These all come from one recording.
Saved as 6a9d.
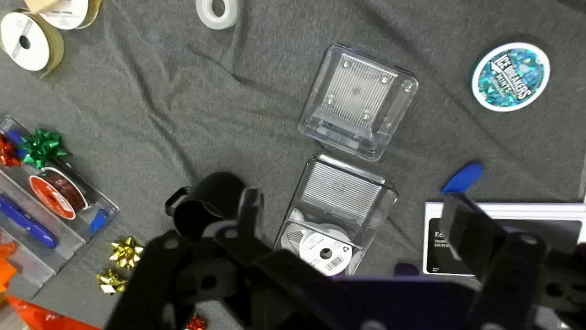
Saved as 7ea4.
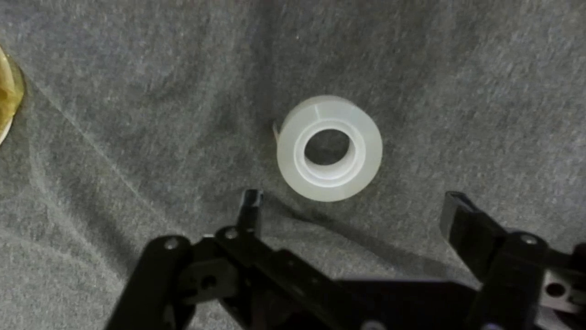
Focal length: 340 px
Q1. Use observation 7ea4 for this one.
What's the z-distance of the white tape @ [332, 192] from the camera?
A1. 7.3 inches

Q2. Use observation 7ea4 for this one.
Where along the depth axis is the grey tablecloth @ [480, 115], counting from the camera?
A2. 7.2 inches

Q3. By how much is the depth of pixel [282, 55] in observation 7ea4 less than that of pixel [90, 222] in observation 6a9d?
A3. 18.6 inches

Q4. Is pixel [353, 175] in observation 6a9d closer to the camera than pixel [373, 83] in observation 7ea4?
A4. No

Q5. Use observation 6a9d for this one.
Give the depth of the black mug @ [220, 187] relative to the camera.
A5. 19.6 inches

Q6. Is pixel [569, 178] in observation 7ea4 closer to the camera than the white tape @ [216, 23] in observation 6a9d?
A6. Yes

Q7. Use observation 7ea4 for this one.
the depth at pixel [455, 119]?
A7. 7.2 inches

